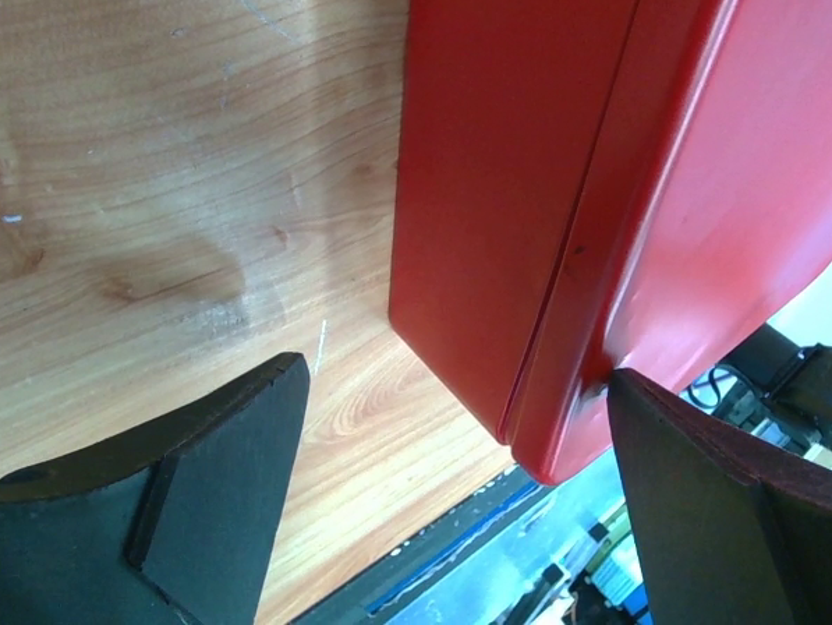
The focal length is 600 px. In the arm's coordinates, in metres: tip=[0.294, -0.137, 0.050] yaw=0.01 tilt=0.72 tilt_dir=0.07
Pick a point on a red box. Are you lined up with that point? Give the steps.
Red box: pixel (671, 108)
Where the gripper would land if lowered straight down: (358, 276)
Error right in the picture ≈ 0.020 m
Error up in the picture ≈ 0.077 m
Picture right, in the arm's axes = (cos(yaw), sin(yaw)) = (cos(0.01), sin(0.01)) = (1.000, 0.010)
Picture up, in the arm's axes = (-sin(yaw), cos(yaw)) = (-0.010, 1.000)
Move = error right × picture right + error up × picture up = 0.020 × (1.000, 0.010) + 0.077 × (-0.010, 1.000) = (0.019, 0.077) m
Target = tip + move = (0.294, -0.137) + (0.019, 0.077) = (0.313, -0.060) m
Distance to move = √(0.019² + 0.077²) = 0.079 m
Lined up (within 0.02 m)? 0.079 ≥ 0.02, so no
